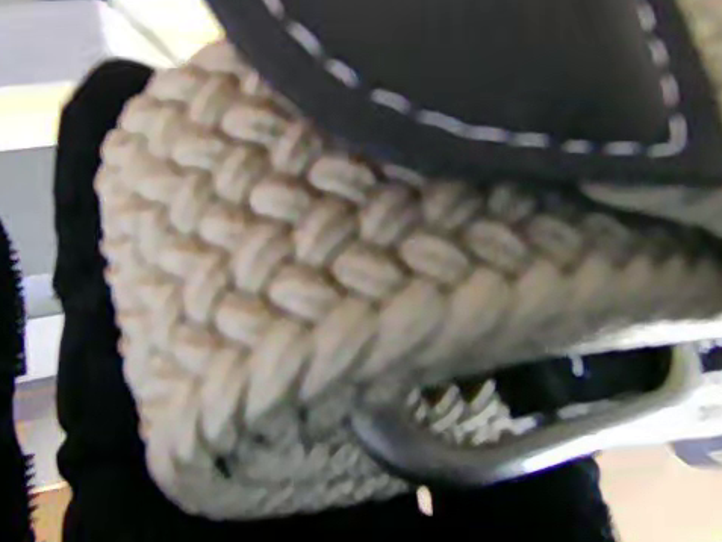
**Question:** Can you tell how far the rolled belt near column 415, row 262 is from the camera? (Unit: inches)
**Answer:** Around 2.7 in.

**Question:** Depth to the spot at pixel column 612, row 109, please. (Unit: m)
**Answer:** Around 0.072 m.

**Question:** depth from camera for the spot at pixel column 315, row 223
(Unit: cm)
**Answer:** Around 7.1 cm.

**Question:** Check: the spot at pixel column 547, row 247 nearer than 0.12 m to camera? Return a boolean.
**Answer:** True

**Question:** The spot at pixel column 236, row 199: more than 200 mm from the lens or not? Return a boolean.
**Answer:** False

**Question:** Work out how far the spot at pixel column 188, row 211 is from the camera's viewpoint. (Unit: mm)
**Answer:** Around 76 mm.

